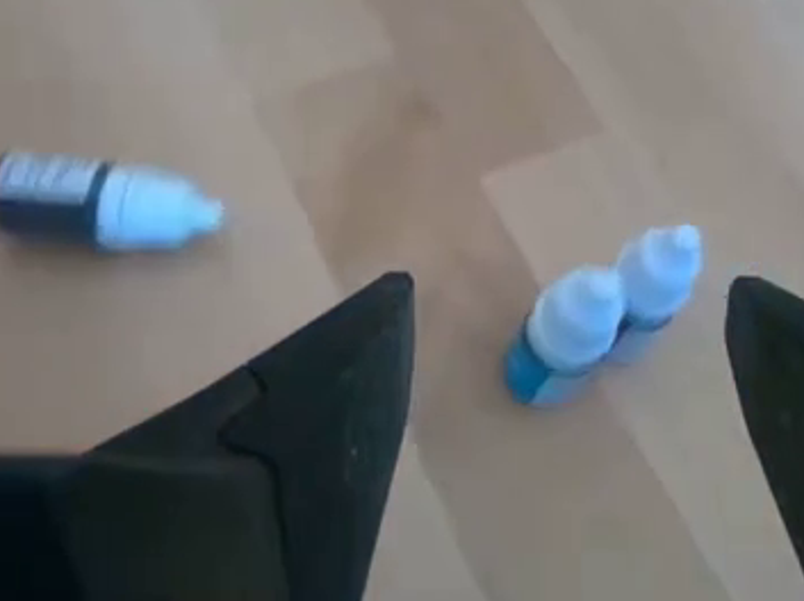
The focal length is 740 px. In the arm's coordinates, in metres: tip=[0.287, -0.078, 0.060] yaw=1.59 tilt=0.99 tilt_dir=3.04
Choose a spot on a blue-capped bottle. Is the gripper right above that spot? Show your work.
Blue-capped bottle: pixel (565, 335)
Where the gripper would land: (496, 465)
Offset right in the picture: about 0.009 m
Offset up in the picture: about 0.019 m
Picture right, in the arm's axes = (cos(yaw), sin(yaw)) = (cos(1.59), sin(1.59)) = (-0.019, 1.000)
Picture up, in the arm's axes = (-sin(yaw), cos(yaw)) = (-1.000, -0.019)
Move = offset right * picture right + offset up * picture up = 0.009 * (-0.019, 1.000) + 0.019 * (-1.000, -0.019) = (-0.019, 0.009) m
Goal = tip + move = (0.287, -0.078) + (-0.019, 0.009) = (0.268, -0.069) m
Distance to move = sqrt((-0.019)^2 + 0.009^2) = 0.021 m
Lined up (within 0.02 m)? 0.021 >= 0.02, so no
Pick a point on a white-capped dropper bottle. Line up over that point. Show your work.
White-capped dropper bottle: pixel (661, 258)
Where the gripper would land: (496, 465)
Offset right in the picture: about 0.032 m
Offset up in the picture: about 0.037 m
Picture right, in the arm's axes = (cos(yaw), sin(yaw)) = (cos(1.59), sin(1.59)) = (-0.019, 1.000)
Picture up, in the arm's axes = (-sin(yaw), cos(yaw)) = (-1.000, -0.019)
Move = offset right * picture right + offset up * picture up = 0.032 * (-0.019, 1.000) + 0.037 * (-1.000, -0.019) = (-0.038, 0.031) m
Goal = tip + move = (0.287, -0.078) + (-0.038, 0.031) = (0.249, -0.047) m
Distance to move = sqrt((-0.038)^2 + 0.031^2) = 0.049 m
Lined up already (within 0.02 m)? 0.049 >= 0.02, so no
